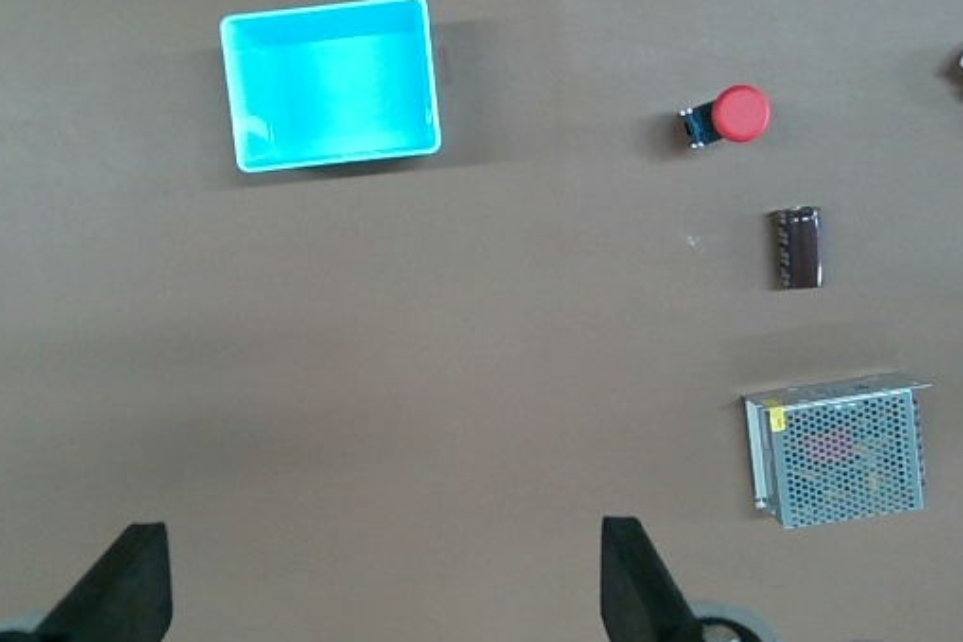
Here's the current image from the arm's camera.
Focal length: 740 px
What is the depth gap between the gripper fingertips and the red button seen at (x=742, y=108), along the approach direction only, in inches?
13.5 inches
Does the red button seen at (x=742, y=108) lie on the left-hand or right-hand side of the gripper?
right
